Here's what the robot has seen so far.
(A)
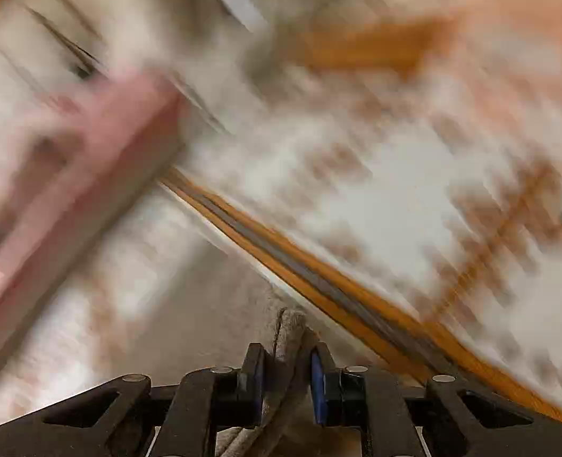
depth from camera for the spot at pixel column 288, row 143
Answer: 478 mm.
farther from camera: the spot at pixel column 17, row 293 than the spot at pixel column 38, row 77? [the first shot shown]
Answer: No.
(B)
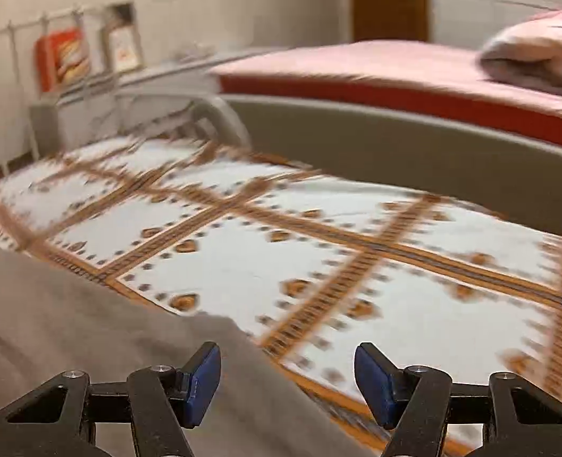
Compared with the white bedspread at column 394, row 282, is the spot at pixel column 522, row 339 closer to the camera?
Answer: Yes.
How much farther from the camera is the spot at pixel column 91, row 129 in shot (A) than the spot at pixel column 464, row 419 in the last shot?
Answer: 1158 mm.
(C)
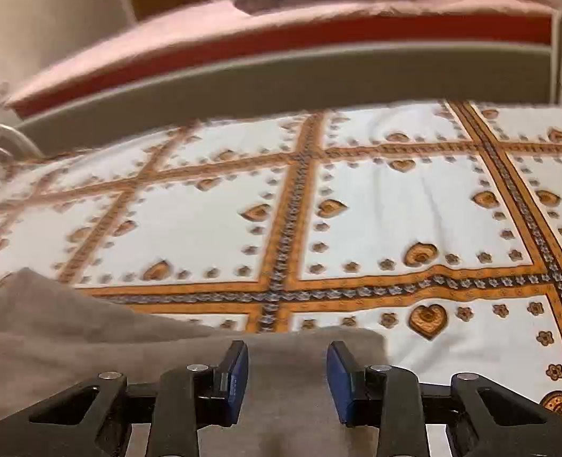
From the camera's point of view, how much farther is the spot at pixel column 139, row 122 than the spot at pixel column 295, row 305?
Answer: 863 mm.
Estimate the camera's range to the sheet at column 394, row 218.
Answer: 307 mm.
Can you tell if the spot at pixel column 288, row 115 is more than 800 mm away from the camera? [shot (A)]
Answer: No.
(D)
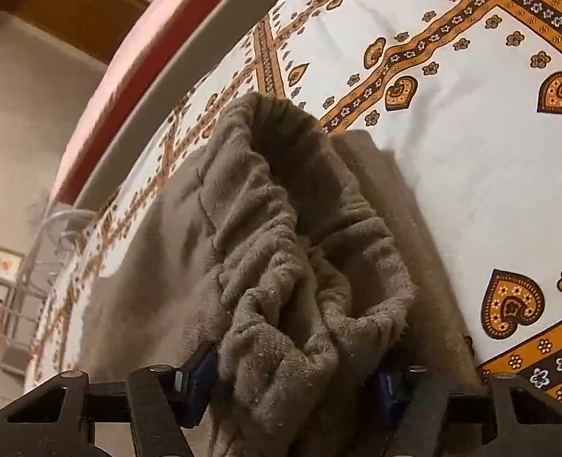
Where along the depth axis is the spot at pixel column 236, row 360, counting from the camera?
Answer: 109 mm.
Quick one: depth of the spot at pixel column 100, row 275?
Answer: 559 mm.
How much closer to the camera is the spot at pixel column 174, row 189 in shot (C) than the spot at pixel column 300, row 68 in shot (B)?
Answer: 824 mm.
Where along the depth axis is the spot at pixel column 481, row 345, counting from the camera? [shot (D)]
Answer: 129 mm.
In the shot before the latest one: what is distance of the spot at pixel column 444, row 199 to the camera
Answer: 316 mm.
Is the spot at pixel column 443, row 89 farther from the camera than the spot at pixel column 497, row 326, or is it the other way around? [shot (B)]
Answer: The spot at pixel column 443, row 89.
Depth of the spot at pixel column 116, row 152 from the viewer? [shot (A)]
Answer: 1122 mm.
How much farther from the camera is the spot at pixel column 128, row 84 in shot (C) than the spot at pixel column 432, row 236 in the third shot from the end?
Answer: 694 mm.
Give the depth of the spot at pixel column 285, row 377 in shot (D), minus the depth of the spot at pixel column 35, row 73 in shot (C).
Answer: -2509 mm.
